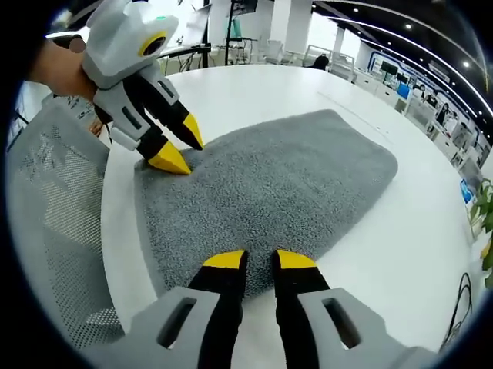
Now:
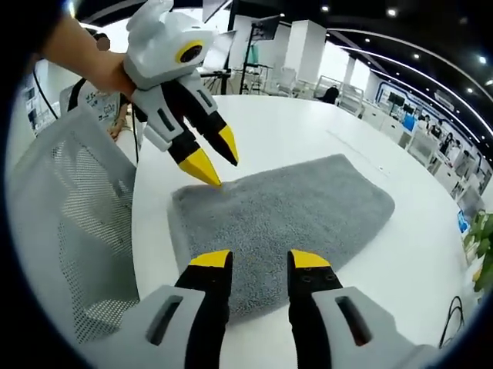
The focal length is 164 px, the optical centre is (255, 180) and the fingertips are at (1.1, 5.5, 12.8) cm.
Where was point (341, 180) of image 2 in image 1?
[332, 135]
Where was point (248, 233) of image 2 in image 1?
[215, 201]
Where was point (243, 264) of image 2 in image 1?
[208, 241]
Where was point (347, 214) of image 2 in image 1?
[341, 172]
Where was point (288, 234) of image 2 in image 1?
[265, 198]
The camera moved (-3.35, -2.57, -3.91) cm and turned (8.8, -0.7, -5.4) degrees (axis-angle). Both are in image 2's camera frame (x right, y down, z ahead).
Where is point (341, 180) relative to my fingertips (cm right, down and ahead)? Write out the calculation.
Match in image 1: (332, 135)
Lens distortion: too large to triangulate
Depth ≈ 30.6 cm
Right of the camera ≈ 18.0 cm
Down from the camera ≈ 0.0 cm
Offset = (right, down, depth) - fingertips = (18.0, 0.0, 30.6) - (1.1, 5.5, 12.8) = (16.9, -5.5, 17.8) cm
Would closing now pinch that exact spot? no
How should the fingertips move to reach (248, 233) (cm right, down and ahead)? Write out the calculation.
Match in image 1: (215, 201)
Lens distortion: small
Corrected for the turn = (215, 201) rotated by (-8.8, 0.7, 5.4) degrees = (213, 223)
Disparity in x = 213 - 248 = -35 px
Pixels from centre = 213 - 255 = -42 px
Depth = (focal length · move right - pixels from centre · move ahead) / disparity = (164 · (-3.35) - (-42) · (-3.91)) / (-35) = (-549.4 - 164.22) / (-35) = -713.62 / (-35) = 20.4 cm
Right of the camera ≈ -0.9 cm
Down from the camera ≈ 6.9 cm
Offset = (right, down, depth) - fingertips = (-0.9, 6.9, 20.4) - (1.1, 5.5, 12.8) = (-2.0, 1.4, 7.6) cm
Would closing now pinch that exact spot? no
